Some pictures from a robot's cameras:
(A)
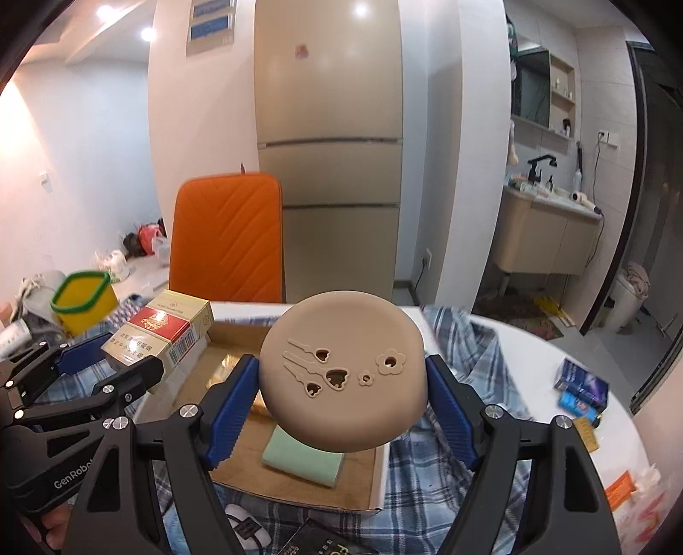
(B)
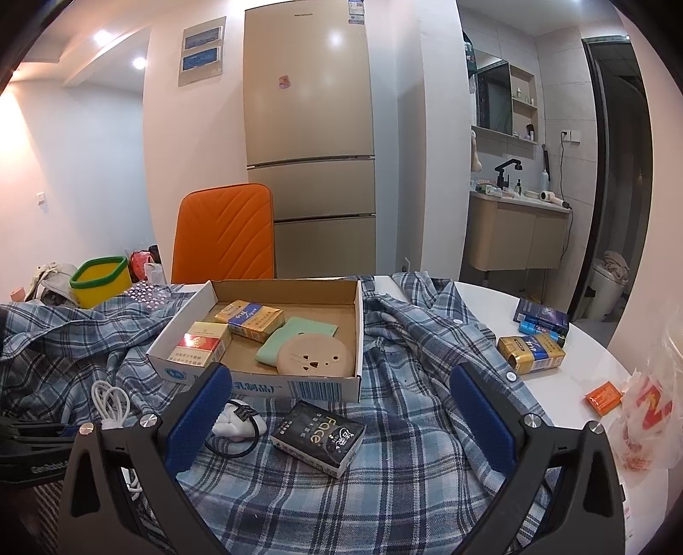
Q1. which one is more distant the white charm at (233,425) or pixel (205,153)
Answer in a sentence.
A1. Pixel (205,153), it's more distant.

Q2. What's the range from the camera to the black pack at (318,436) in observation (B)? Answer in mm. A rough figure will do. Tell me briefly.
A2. Close to 178 mm.

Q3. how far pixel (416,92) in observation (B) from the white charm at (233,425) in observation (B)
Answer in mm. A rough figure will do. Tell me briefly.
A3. Approximately 1385 mm.

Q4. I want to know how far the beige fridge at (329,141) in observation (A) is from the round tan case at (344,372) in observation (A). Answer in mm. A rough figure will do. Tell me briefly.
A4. ~869 mm

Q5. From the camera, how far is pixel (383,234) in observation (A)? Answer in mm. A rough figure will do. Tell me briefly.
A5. Maybe 978 mm.

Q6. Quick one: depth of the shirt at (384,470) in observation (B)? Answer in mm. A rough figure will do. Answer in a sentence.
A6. The depth is 165 mm.

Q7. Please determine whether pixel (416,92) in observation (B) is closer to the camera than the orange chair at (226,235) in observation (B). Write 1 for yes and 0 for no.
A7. 0

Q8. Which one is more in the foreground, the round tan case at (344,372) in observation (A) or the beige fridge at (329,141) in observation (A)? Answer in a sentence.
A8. I'd say the round tan case.

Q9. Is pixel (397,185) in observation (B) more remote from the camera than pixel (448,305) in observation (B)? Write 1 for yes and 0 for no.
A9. 1

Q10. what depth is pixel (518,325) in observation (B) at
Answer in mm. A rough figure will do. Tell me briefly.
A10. 327 mm, roughly.

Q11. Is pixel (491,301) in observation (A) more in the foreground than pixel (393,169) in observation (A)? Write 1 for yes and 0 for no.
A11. 0

